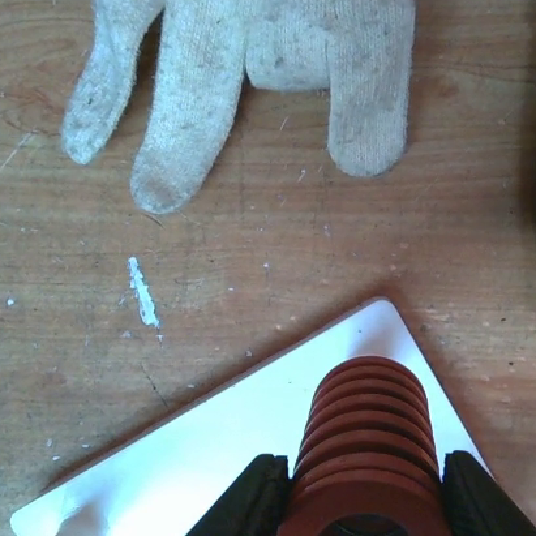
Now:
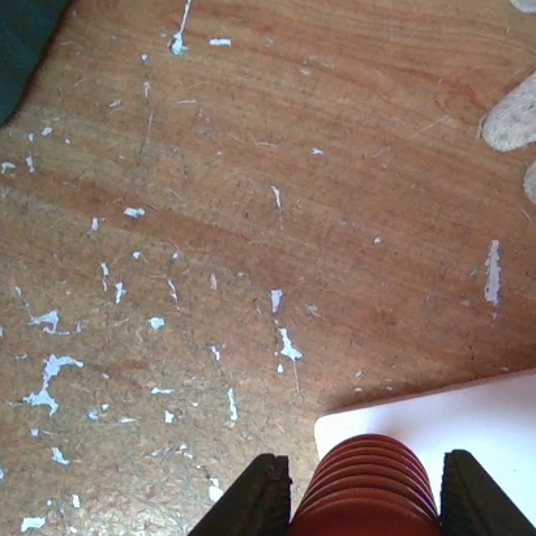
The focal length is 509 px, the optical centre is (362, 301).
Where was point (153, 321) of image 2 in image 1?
out of view
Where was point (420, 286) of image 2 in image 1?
[74, 334]
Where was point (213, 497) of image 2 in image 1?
out of view
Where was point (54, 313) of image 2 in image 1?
out of view
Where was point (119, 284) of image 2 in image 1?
out of view
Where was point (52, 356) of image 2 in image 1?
out of view
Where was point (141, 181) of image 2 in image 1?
out of view
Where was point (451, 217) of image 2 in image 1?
[77, 249]
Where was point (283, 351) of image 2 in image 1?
out of view
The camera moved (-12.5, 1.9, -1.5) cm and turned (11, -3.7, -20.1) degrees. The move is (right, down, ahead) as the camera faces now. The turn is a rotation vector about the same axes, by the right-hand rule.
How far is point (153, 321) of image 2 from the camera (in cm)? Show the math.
Same point in image 1: out of view, so can't triangulate
Estimated depth ~ 21.2 cm
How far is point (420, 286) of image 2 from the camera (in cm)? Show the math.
Same point in image 1: (74, 334)
Lens distortion: small
With the camera's turn undone = (74, 334) rotated by (-11, 3.7, 20.1) degrees = (102, 335)
Disparity in x = 102 - 420 = -318 px
Pixels from centre = 102 - 362 = -260 px
Depth = (focal length * move right - pixels from centre * move ahead) / disparity = (509 * (-12.5) - (-260) * (-1.5)) / (-318) = (-6362.5 - 390) / (-318) = -6752.5 / (-318) = 21.2 cm
